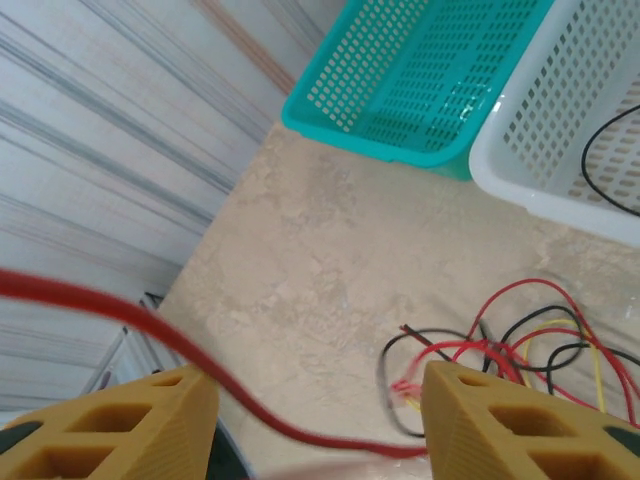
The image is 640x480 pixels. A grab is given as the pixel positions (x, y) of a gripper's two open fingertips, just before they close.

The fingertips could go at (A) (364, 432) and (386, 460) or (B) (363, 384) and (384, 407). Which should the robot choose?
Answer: A

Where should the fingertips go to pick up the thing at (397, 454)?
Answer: [[374, 434], [374, 461]]

